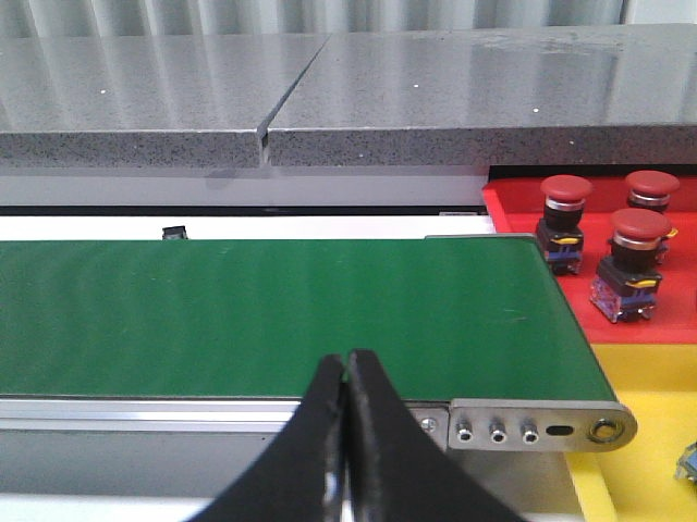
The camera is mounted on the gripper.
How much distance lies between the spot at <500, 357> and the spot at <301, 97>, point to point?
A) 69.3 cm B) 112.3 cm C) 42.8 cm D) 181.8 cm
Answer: C
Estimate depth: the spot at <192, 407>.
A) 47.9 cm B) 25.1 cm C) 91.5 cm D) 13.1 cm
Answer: B
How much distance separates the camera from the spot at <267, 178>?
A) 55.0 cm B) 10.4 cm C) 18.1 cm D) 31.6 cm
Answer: A
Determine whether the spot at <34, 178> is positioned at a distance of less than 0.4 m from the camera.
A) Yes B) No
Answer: B
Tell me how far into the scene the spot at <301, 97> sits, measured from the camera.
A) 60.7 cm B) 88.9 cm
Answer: A
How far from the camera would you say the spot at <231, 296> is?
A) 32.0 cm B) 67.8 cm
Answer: A
